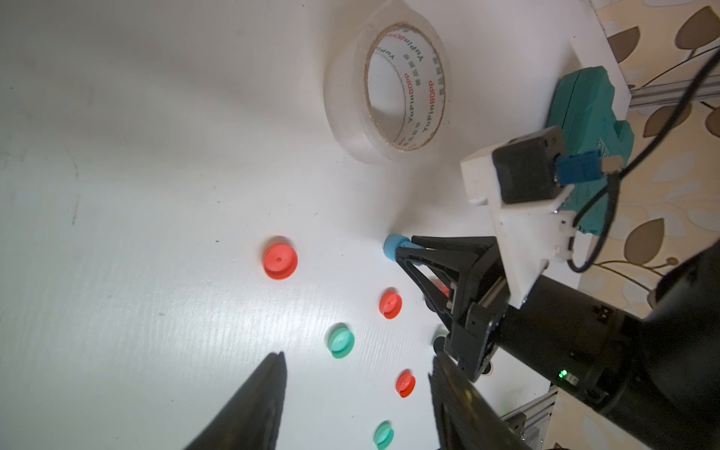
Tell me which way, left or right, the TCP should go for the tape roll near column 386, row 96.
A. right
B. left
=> A
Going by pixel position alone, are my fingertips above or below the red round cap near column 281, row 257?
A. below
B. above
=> A
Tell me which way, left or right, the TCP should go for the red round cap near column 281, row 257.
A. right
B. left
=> B
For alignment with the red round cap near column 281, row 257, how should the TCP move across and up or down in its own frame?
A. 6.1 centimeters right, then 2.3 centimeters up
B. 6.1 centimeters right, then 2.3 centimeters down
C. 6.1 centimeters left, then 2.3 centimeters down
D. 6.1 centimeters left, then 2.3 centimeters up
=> C
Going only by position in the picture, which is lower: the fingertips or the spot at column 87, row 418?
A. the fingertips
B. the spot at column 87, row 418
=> B
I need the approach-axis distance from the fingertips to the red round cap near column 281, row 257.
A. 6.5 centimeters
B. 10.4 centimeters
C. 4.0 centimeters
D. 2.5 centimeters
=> B
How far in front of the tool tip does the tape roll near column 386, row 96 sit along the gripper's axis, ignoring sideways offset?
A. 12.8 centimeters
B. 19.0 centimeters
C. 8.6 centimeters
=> B
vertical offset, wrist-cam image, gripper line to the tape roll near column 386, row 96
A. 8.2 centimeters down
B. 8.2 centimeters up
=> B
